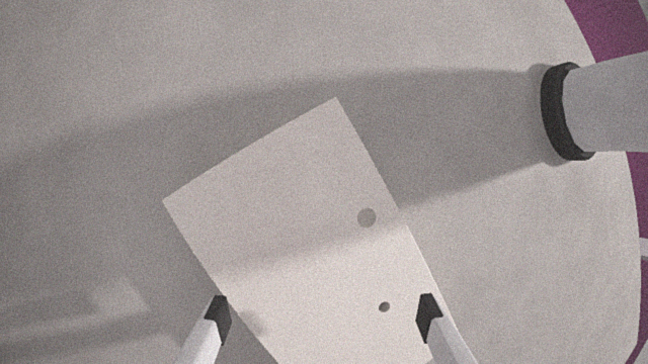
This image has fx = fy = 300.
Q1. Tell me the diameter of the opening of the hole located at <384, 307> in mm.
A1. 7 mm

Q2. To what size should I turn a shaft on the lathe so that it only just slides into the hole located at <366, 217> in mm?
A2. 10 mm

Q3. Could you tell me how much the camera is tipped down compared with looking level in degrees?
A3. 79 deg

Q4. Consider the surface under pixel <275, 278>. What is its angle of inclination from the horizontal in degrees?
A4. 0 deg

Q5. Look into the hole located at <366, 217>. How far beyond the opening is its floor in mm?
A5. 5 mm

